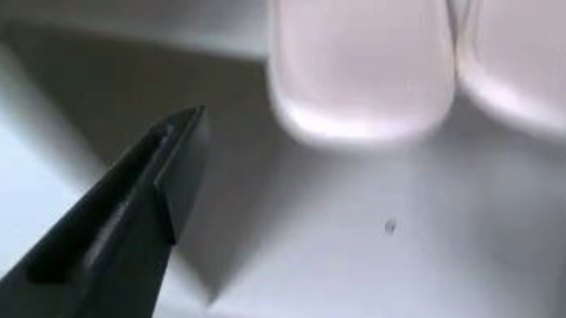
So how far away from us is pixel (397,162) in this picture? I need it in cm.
around 42 centimetres

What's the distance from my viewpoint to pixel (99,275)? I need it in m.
around 0.08 metres

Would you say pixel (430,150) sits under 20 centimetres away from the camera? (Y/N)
N

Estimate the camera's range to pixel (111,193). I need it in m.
around 0.10 metres

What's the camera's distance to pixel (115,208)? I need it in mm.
around 93 millimetres

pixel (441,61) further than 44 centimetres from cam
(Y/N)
N

